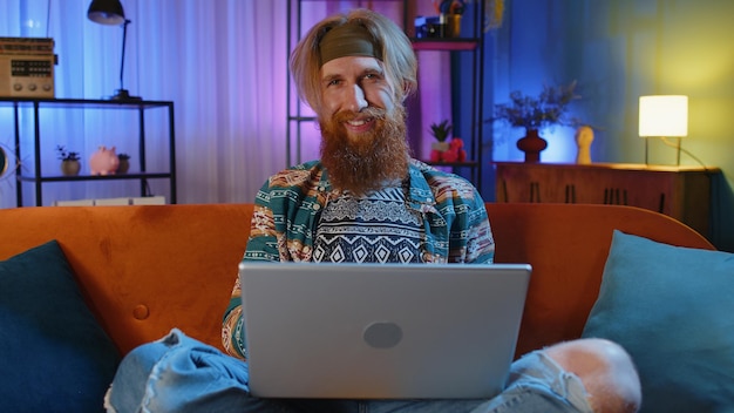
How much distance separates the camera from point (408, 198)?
5.20ft

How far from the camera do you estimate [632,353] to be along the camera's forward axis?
4.57 feet

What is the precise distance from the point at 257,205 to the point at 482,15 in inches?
121

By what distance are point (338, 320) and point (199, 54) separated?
400cm

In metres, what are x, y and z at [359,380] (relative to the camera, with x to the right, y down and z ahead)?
(-0.01, 0.24, 0.98)

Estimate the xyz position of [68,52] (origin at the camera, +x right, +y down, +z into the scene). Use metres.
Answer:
(-1.77, -0.92, 4.23)

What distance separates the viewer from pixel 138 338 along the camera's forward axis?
160 cm

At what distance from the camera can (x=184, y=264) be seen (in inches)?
64.1

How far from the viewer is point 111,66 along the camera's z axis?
14.2 ft

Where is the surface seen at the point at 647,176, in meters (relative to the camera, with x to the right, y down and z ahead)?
(1.26, -0.13, 3.20)

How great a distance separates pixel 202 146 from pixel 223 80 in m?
0.46

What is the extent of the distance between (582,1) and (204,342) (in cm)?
337

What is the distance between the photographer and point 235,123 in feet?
15.6

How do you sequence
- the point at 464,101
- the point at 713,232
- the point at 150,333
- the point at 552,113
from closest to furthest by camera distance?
the point at 150,333 → the point at 713,232 → the point at 552,113 → the point at 464,101

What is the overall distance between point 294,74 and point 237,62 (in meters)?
3.13

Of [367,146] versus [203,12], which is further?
[203,12]

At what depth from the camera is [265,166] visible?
15.9 ft

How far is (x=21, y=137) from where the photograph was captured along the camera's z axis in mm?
4086

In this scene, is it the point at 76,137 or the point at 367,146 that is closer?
the point at 367,146

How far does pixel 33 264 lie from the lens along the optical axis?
4.86ft

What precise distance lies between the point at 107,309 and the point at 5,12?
10.3 ft

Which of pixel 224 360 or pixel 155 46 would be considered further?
pixel 155 46

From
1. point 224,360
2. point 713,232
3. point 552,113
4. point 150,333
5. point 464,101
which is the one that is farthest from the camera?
point 464,101
